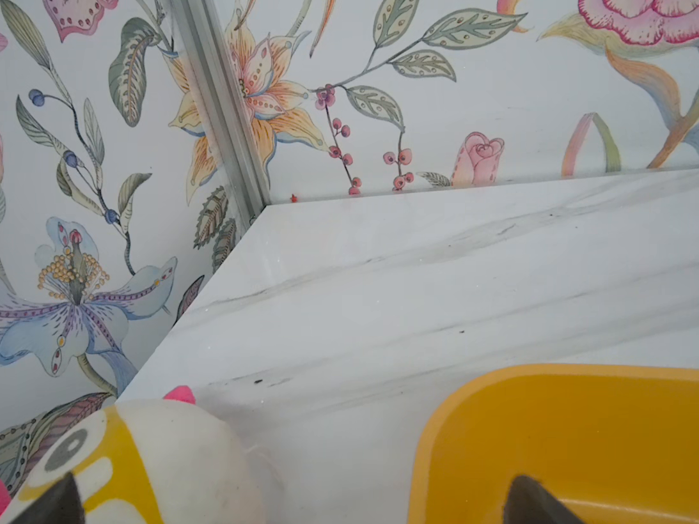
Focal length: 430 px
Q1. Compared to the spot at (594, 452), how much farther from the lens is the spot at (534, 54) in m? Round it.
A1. about 0.25 meters

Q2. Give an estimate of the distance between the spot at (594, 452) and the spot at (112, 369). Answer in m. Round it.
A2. about 0.36 meters

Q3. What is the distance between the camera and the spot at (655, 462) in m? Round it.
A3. about 0.18 meters

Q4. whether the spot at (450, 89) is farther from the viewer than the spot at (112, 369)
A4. yes

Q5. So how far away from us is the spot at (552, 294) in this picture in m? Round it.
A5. about 0.31 meters

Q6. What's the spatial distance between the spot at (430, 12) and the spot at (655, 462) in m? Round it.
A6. about 0.40 meters

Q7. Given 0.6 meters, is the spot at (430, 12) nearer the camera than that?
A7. yes

